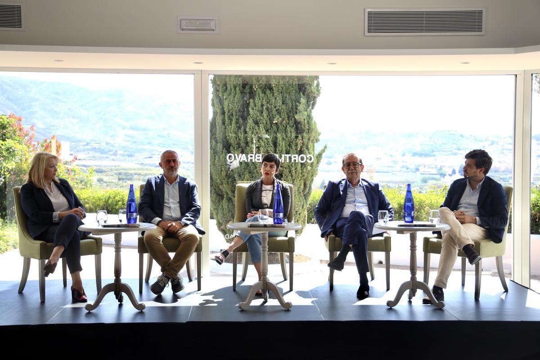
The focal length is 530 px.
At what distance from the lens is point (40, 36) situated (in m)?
5.36

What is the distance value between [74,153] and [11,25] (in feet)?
4.99

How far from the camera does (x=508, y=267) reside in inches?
241

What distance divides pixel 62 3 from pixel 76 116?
131 centimetres

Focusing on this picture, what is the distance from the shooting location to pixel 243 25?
5441 mm

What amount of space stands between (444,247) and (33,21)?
4569 mm

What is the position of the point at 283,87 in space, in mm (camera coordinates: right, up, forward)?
(153, 1062, 6117)

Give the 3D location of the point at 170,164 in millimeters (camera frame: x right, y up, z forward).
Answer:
(-1003, 152, 5359)

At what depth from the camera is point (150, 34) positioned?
5410 mm

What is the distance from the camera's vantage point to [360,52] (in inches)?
206

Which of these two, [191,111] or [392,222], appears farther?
[191,111]

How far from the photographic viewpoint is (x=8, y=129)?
20.0ft

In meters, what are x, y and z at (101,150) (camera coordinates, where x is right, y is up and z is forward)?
(-1.96, 0.34, 6.17)

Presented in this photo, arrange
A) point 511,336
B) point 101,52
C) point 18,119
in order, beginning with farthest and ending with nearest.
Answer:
1. point 18,119
2. point 101,52
3. point 511,336

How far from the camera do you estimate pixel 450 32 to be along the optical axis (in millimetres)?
5410

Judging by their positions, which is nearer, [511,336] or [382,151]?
[511,336]

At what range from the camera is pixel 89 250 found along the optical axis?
4.92 metres

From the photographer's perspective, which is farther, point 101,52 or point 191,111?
point 191,111

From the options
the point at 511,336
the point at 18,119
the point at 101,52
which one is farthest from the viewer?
the point at 18,119

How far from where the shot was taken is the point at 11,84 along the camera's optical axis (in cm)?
608

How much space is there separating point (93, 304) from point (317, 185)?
2852mm

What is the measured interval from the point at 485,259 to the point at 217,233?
309 cm

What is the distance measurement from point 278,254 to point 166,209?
144 centimetres
